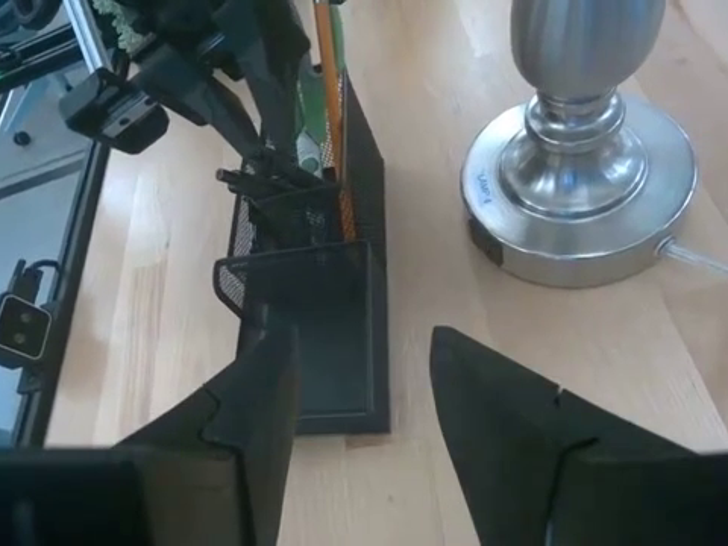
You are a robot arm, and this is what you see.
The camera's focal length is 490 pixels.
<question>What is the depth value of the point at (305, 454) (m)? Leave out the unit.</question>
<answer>0.290</answer>
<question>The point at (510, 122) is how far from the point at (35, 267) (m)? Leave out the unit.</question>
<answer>0.398</answer>
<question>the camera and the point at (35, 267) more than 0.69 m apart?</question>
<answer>No.</answer>
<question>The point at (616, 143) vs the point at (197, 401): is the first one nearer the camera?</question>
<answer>No.</answer>
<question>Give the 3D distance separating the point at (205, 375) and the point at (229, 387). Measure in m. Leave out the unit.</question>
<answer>0.284</answer>
